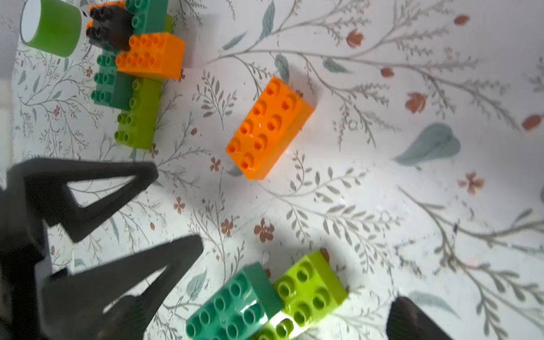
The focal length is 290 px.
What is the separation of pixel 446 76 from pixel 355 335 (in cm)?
15.3

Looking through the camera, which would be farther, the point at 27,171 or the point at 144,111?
the point at 144,111

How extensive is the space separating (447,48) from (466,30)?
0.038 feet

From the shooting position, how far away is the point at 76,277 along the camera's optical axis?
13.1 centimetres

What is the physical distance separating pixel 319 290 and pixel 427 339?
0.102m

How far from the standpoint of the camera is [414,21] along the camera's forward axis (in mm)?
172

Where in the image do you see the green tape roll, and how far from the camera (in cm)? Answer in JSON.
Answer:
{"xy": [51, 23], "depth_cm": 32.1}

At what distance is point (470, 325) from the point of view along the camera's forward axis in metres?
0.158

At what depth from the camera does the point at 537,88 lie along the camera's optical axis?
0.145 metres

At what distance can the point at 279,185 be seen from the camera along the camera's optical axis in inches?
8.54

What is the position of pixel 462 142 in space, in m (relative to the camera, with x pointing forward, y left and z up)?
(0.160, -0.103, 0.015)

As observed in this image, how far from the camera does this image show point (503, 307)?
151 mm

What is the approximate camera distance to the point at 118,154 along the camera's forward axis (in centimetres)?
32.2

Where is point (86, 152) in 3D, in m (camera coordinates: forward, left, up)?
(0.359, 0.234, 0.021)

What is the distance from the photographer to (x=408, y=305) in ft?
0.299

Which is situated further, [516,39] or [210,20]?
[210,20]

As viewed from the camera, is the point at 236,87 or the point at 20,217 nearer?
the point at 20,217

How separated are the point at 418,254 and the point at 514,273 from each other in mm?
42
